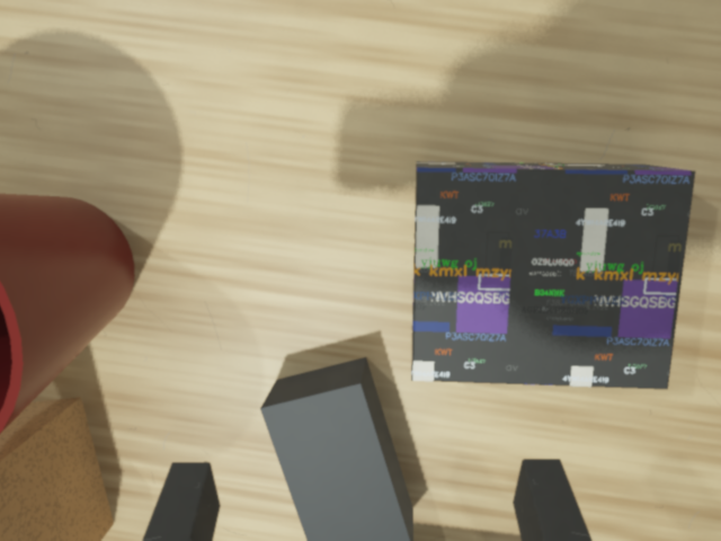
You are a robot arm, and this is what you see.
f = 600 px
> Tell me if the spot at pixel column 459, row 231 is beyond 9.6 cm from the camera. Return a boolean.
true
> Is the distance from the camera to the box at column 548, row 273 greater than the distance to the block at column 338, row 455? Return a boolean.
false
> Is the spot at pixel column 337, row 306 set back farther from the camera than the spot at pixel column 664, row 253? Return a boolean.
true
> Say the depth of the spot at pixel column 335, row 23. Give it in centimeters.
About 22.8 cm.
> What's the z-distance of the spot at pixel column 461, row 274 from the camera? Give it in centimeters.
Approximately 20.0 cm.
